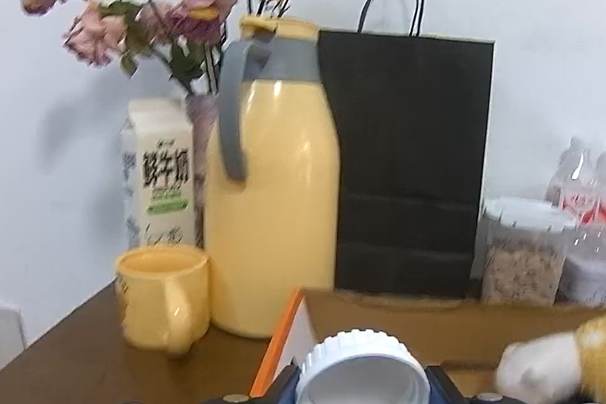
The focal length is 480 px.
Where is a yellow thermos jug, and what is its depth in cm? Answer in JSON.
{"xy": [272, 191], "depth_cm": 43.1}
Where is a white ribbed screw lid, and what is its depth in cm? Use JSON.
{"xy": [362, 396], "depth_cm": 14.9}
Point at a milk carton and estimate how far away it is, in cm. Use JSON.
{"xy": [160, 175], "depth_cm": 50.8}
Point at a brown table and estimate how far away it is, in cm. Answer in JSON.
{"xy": [48, 383], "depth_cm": 34.0}
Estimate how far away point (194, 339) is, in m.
0.443
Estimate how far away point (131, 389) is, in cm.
35.6
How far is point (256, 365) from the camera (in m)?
0.418
